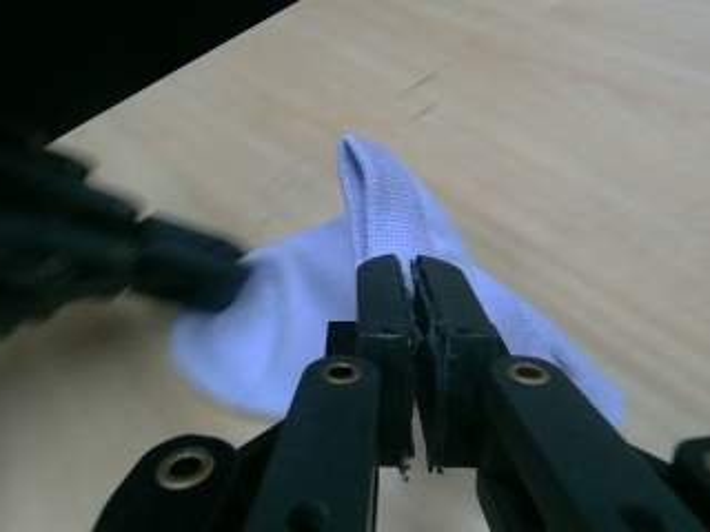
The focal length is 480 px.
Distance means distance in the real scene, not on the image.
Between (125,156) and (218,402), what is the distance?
171 mm

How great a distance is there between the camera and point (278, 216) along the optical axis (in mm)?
219

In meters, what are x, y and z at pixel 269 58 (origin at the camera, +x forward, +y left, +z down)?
(0.308, 0.054, -0.133)

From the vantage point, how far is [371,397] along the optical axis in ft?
0.213

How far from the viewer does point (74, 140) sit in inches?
11.51

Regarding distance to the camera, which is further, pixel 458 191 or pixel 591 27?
pixel 591 27

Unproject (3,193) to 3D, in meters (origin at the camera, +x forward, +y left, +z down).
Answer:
(0.149, 0.108, -0.022)

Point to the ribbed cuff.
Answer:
(376, 193)

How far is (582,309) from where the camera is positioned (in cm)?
16.3

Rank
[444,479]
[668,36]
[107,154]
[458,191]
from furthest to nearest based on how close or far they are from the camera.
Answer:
[107,154], [668,36], [458,191], [444,479]

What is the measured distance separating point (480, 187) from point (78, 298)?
0.159 meters

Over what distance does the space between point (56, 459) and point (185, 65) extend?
283mm

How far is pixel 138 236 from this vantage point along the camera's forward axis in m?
0.169

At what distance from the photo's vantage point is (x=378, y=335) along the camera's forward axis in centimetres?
7.8

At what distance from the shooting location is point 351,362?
0.073 meters

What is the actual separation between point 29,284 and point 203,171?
0.116 m

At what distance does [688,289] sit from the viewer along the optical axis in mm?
159

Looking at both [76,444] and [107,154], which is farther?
[107,154]
